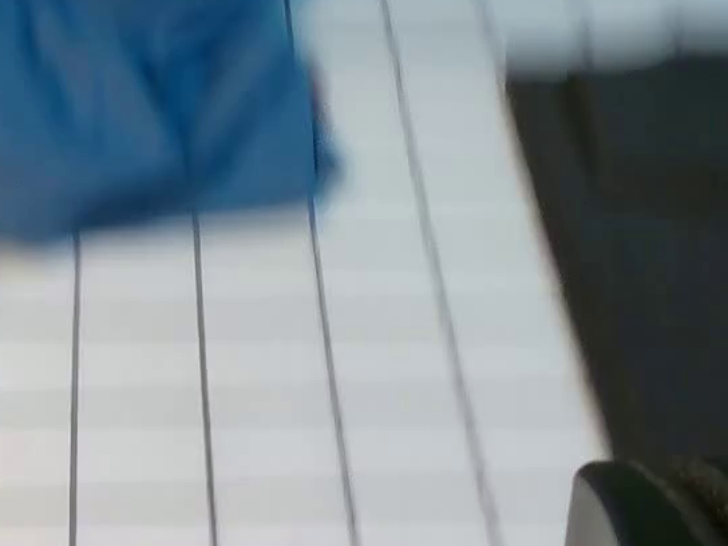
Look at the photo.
Give the 3D distance separating the spot at pixel (537, 372) and the spot at pixel (208, 32). In cm, please.
Answer: 20.1 cm.
What's the camera's distance to the spot at pixel (208, 32)? In cm, please.
Answer: 52.4 cm.
Taking depth into account, what's the distance between the spot at pixel (237, 523) and the spot at pixel (565, 457)? In cm, please.
Answer: 12.3 cm.
